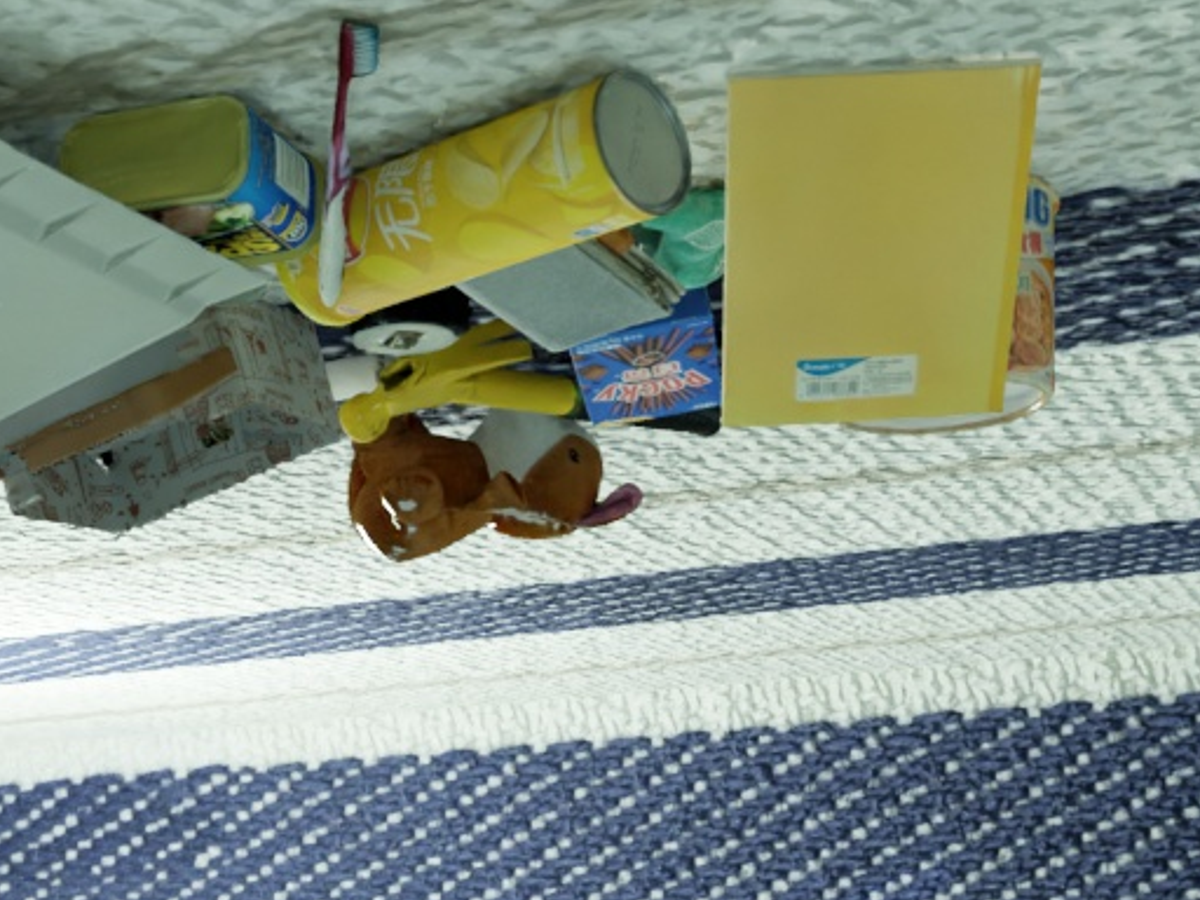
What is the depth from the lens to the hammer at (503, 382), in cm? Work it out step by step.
Opposite edges: (339, 401), (719, 379)
Real span across the line of sight ≈ 24.9 cm
Span in the image = √((719 − 339)² + (401 − 379)²) = 381 px
Focal length ≈ 2150 px
Depth = focal length × real span ÷ span in the image = 2150 × 24.9 ÷ 381 = 140.5 cm
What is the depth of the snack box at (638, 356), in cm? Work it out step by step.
Opposite edges: (572, 372), (720, 347)
Real span across the line of sight ≈ 9.0 cm
Span in the image = √((720 − 572)² + (372 − 347)²) = 150 px
Depth = focal length × real span ÷ span in the image = 2150 × 9.0 ÷ 150 = 129.0 cm
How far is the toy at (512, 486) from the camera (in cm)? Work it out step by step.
Opposite edges: (359, 530), (637, 487)
Real span across the line of sight ≈ 19.6 cm
Span in the image = √((637 − 359)² + (530 − 487)²) = 281 px
Depth = focal length × real span ÷ span in the image = 2150 × 19.6 ÷ 281 = 150.0 cm
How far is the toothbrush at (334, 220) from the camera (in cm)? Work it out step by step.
Opposite edges: (361, 20), (332, 307)
Real span across the line of sight ≈ 13.1 cm
Span in the image = √((361 − 332)² + (307 − 20)²) = 288 px
Depth = focal length × real span ÷ span in the image = 2150 × 13.1 ÷ 288 = 97.8 cm
